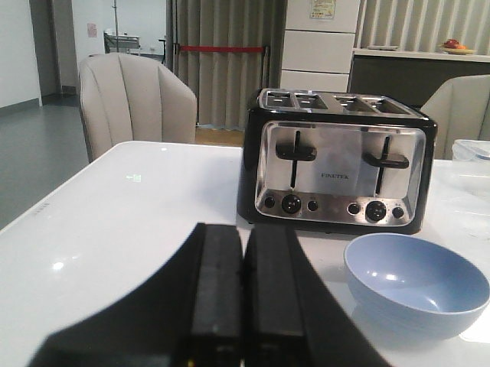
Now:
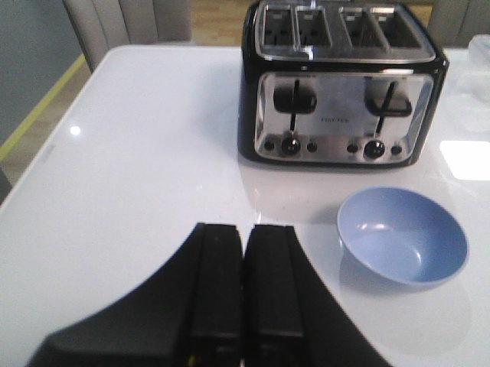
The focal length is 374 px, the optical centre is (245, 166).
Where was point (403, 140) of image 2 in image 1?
[403, 201]
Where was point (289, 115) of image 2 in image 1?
[290, 167]
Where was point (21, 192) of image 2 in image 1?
[2, 237]
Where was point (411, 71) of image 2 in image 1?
[403, 126]
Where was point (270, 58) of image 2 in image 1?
[273, 110]
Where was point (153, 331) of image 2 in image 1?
on the gripper
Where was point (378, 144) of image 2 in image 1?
[379, 205]
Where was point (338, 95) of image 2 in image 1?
[337, 148]
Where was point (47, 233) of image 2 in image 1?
[20, 273]
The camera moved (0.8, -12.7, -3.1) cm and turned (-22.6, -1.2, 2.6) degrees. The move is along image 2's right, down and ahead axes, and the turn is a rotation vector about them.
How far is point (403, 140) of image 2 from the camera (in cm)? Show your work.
Same point in image 1: (403, 201)
Lens distortion: small
With the camera's turn undone = (403, 201) rotated by (22.6, 1.2, -2.6) degrees = (418, 41)
Parallax in y = 41 − 140 = -99 px
Pixels from centre = 41 − 166 = -125 px
Depth = (focal length × move down − pixels from centre × move ahead) / parallax = (374 × (-12.7) − (-125) × (-3.1)) / (-99) = (-4749.8 − 387.5) / (-99) = -5137.3 / (-99) = 51.9 cm
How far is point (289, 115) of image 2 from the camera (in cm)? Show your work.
Same point in image 1: (290, 167)
Lens distortion: small
With the camera's turn undone = (290, 167) rotated by (22.6, 1.2, -2.6) degrees = (299, 9)
Parallax in y = 9 − 115 = -106 px
Pixels from centre = 9 − 166 = -157 px
Depth = (focal length × move down − pixels from centre × move ahead) / parallax = (374 × (-12.7) − (-157) × (-3.1)) / (-106) = (-4749.8 − 486.7) / (-106) = -5236.5 / (-106) = 49.4 cm
